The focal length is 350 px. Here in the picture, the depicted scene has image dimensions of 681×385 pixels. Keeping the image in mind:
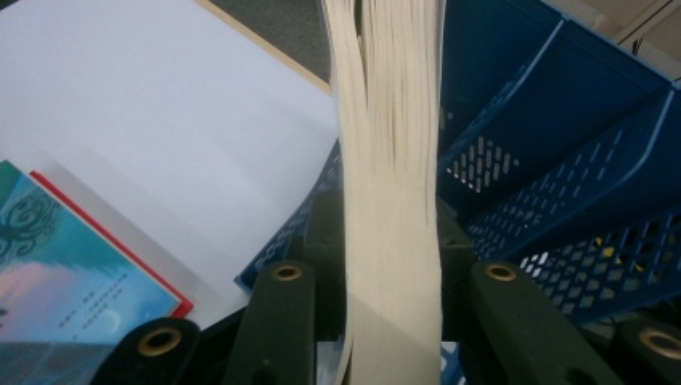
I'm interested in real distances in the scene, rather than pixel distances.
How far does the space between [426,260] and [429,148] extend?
0.085 ft

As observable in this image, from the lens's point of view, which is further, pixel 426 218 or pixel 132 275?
pixel 132 275

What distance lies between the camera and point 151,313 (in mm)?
334

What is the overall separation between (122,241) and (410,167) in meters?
0.41

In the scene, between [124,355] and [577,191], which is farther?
[577,191]

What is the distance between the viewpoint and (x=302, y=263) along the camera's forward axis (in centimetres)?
7.5

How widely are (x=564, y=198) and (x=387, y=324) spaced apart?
0.24 m

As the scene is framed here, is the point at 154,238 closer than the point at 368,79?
No

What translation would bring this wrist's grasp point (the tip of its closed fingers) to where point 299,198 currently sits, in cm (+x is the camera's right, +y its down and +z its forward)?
(-6.0, 0.0, 33.3)

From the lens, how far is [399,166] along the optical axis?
0.08 meters

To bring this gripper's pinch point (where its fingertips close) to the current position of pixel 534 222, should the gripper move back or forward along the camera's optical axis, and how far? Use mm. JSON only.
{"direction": "forward", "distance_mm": 159}

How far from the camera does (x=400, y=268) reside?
7.5cm

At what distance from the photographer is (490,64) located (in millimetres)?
289

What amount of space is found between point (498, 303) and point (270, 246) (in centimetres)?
29.7

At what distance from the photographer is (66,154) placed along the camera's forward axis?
41.9 centimetres

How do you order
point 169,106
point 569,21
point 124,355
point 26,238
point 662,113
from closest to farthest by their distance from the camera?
point 124,355
point 662,113
point 569,21
point 26,238
point 169,106

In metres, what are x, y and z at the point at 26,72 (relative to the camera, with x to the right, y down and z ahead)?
(-0.403, -0.154, 0.447)

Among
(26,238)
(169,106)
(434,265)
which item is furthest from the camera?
(169,106)

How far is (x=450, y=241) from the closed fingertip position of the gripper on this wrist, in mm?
36

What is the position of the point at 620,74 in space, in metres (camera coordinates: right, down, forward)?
(0.192, -0.081, 0.237)

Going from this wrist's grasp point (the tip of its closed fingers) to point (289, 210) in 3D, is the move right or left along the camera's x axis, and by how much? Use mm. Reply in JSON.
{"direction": "left", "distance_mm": 72}

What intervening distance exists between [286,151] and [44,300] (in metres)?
0.29

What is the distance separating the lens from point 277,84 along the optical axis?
0.50 metres

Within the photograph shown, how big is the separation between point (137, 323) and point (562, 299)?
0.40m

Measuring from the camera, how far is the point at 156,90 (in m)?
0.47

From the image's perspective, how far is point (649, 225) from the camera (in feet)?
0.94

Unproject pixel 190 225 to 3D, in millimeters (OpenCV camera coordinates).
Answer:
(-177, 39, 413)
